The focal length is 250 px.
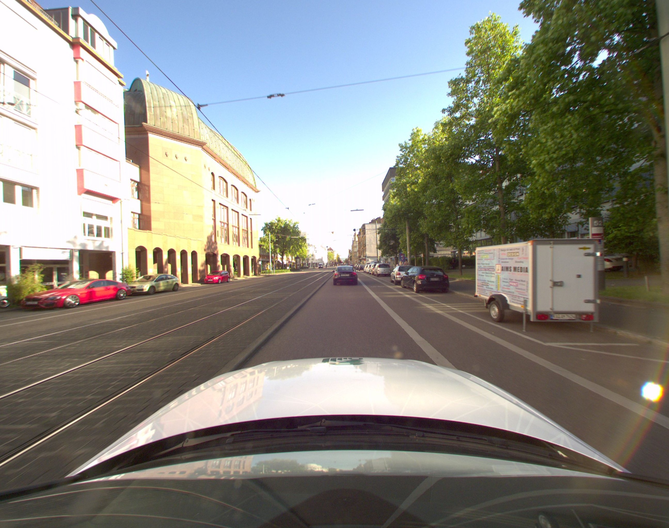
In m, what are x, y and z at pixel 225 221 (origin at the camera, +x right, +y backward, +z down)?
(-16.27, -35.96, -5.80)

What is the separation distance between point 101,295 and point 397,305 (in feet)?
53.5

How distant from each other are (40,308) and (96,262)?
11.2m

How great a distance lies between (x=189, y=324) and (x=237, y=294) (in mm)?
7791

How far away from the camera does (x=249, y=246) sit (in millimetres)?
43973

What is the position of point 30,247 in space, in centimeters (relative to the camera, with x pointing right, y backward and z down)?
(-1624, -1315, -76)

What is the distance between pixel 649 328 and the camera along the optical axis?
5.24 m

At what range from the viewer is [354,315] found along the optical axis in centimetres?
769

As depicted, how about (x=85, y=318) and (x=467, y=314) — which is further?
(x=85, y=318)

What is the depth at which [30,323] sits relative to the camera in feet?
29.8

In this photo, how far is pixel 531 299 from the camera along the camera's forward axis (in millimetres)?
5544

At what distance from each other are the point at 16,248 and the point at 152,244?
9.10 m

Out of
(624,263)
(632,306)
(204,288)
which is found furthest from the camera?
(204,288)

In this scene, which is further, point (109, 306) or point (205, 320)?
point (109, 306)

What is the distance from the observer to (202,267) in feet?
95.0

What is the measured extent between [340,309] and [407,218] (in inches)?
926

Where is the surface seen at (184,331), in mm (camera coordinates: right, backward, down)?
(-3774, -6119, 1677)

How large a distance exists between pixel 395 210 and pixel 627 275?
60.6 feet

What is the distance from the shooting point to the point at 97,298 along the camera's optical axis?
46.0 feet

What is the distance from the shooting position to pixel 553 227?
1769cm

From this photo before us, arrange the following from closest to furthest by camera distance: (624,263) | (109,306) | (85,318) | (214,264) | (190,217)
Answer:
(85,318) → (109,306) → (624,263) → (190,217) → (214,264)

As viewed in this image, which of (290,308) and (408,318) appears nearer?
(408,318)

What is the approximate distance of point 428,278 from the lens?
514 inches
